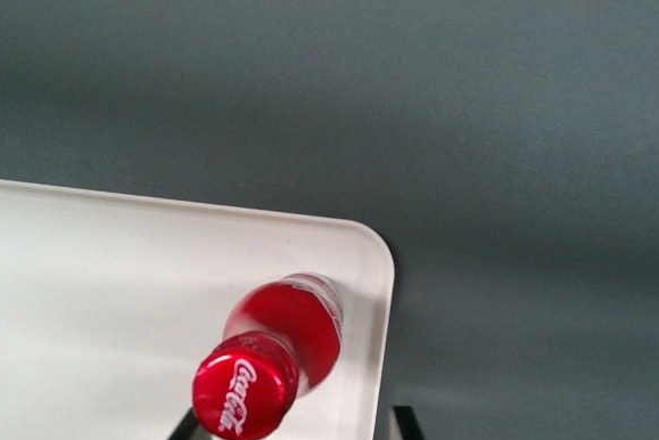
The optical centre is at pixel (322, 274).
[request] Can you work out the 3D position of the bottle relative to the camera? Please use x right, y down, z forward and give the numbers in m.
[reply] (-0.013, 0.022, 0.128)
